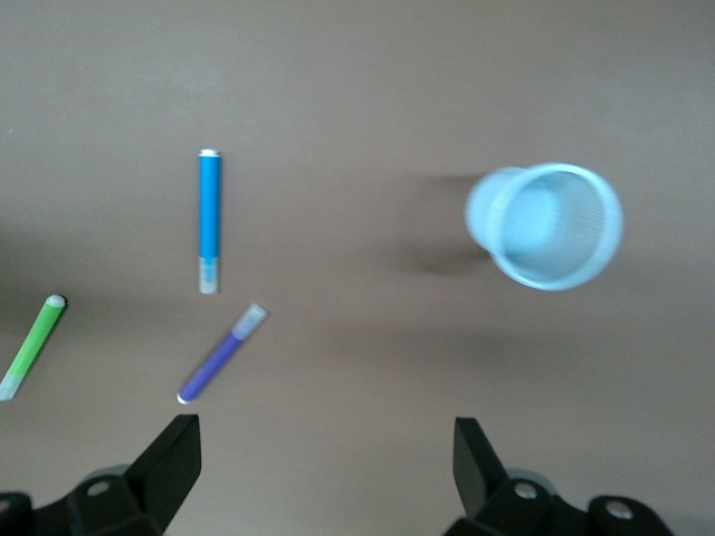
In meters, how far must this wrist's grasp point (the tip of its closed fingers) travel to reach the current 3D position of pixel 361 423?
0.310

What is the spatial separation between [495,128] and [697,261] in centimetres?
23.6

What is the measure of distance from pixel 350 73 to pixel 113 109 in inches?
8.49

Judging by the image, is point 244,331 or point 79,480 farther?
point 79,480

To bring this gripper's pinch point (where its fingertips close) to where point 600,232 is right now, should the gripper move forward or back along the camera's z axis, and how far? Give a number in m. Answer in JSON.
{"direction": "forward", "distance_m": 0.152}

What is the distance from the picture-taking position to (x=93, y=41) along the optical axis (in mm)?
373

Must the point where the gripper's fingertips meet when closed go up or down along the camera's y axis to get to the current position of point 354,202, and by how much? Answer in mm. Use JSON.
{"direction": "up", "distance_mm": 122}

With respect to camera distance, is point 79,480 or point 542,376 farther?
point 79,480

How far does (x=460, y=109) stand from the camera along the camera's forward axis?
382mm

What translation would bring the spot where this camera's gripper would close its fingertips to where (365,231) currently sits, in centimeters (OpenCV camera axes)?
(1.6, -9.6, 24.5)

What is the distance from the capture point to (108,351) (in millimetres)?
441

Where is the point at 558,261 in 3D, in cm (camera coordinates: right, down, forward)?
(16.2, -0.6, 35.3)

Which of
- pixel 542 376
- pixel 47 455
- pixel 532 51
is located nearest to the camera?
pixel 532 51

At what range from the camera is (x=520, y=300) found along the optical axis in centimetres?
42.2

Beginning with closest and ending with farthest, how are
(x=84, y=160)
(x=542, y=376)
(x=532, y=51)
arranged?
1. (x=532, y=51)
2. (x=84, y=160)
3. (x=542, y=376)

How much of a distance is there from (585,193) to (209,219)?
0.318 m

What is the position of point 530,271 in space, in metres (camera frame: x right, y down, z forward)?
(0.135, 0.002, 0.344)

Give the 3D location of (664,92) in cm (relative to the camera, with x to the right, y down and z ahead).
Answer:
(26.6, -15.6, 37.6)

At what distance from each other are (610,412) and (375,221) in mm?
318

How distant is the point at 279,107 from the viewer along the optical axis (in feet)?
1.259

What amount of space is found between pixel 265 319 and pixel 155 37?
0.272 meters

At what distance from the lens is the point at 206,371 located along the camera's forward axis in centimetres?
43.3

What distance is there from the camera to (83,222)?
410 mm

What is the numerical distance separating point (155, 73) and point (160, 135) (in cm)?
5.3

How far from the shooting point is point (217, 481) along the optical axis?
0.475 m

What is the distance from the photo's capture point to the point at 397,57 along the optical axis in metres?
0.372

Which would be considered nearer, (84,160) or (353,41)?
(353,41)
